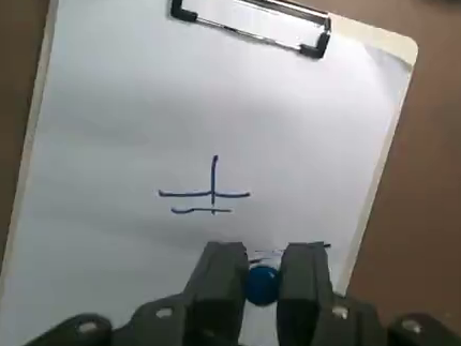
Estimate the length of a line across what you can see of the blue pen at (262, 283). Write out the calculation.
Actual size ~ 1.3 cm
Endpoints: (262, 265), (262, 305)
Size in the image = 305 - 265 = 40 px
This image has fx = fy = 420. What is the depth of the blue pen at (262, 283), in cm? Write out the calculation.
Depth = focal length * actual size / size in the image = 420 * 1.3 / 40 = 13.7 cm
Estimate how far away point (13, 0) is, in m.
0.228
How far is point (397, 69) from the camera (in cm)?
27.3
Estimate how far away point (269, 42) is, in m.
0.253
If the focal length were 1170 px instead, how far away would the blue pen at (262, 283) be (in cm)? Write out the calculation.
Depth = focal length * actual size / size in the image = 1170 * 1.3 / 40 = 38.0 cm
